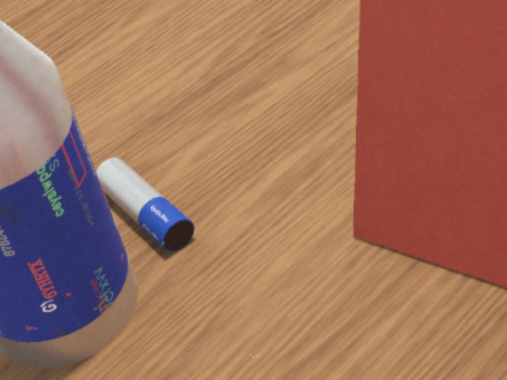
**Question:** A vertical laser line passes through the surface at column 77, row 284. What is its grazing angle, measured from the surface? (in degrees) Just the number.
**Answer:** 0

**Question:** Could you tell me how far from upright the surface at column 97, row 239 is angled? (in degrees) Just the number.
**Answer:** 0

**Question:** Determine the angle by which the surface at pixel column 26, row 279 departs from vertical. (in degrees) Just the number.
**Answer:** 0

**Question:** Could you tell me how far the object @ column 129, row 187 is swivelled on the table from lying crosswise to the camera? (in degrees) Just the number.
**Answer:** 52

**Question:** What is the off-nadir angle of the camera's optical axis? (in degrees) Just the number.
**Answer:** 47

